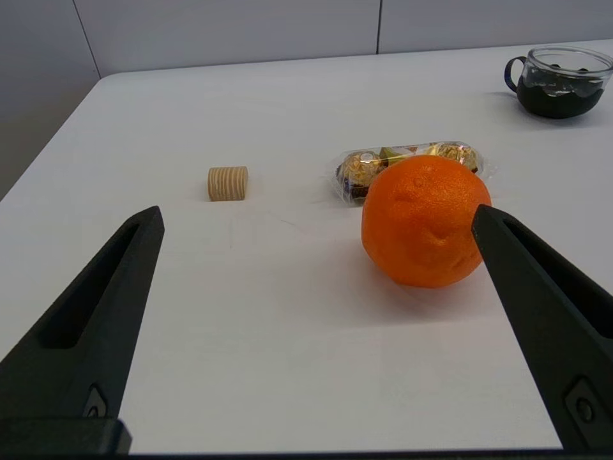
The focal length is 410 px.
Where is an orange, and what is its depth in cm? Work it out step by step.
Position in the image: (426, 195)
Opposite edges: (413, 286), (435, 156)
Span in pixels = √((435 - 413)² + (286 - 156)²) = 132 px
Actual span ≈ 7.5 cm
Distance = focal length · actual span / span in pixels = 410 · 7.5 / 132 = 23.3 cm
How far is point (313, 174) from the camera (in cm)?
36.6
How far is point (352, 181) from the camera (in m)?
0.32
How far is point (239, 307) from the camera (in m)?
0.26
